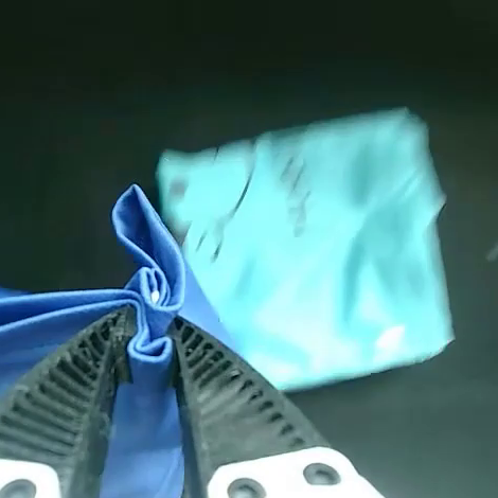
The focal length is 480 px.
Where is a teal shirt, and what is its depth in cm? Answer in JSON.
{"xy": [316, 255], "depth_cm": 29.6}
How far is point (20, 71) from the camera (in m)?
0.33
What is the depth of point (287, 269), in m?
0.29
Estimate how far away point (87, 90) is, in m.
0.33
